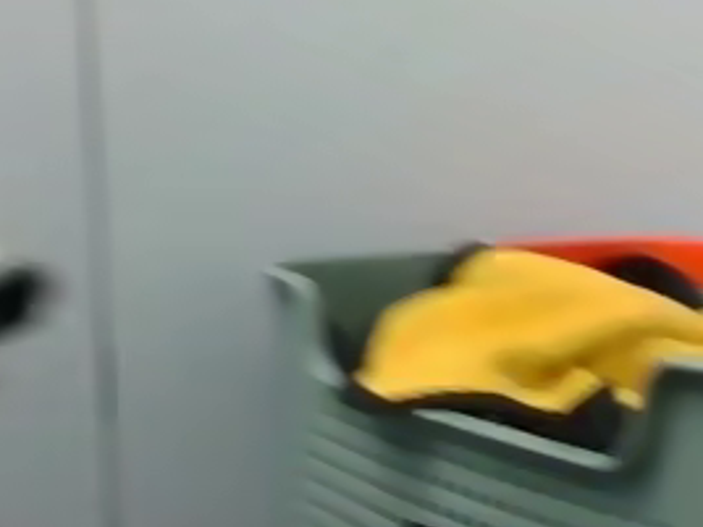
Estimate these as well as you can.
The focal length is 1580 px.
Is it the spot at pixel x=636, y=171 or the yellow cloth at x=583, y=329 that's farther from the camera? spot at pixel x=636, y=171
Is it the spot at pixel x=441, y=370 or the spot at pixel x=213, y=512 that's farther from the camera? spot at pixel x=213, y=512
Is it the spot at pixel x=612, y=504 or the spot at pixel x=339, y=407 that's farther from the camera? spot at pixel x=339, y=407
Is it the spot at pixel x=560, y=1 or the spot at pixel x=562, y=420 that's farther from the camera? spot at pixel x=560, y=1
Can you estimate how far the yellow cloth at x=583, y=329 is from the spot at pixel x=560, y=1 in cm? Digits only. 27.5
